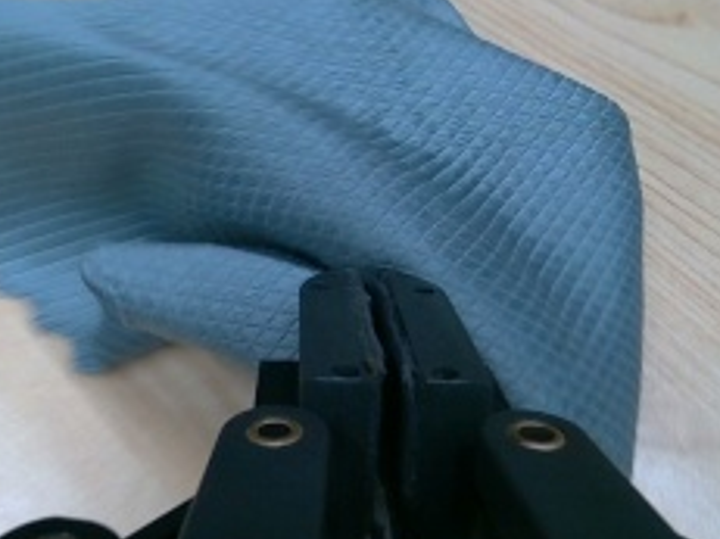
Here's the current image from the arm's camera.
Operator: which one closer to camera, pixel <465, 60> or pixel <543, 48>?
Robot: Pixel <465, 60>
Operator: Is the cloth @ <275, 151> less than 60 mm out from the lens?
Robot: No
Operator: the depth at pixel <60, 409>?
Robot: 129 mm
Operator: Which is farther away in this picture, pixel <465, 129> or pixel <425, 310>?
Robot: Pixel <465, 129>
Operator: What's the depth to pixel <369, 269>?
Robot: 116 mm
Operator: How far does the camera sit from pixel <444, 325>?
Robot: 90 mm
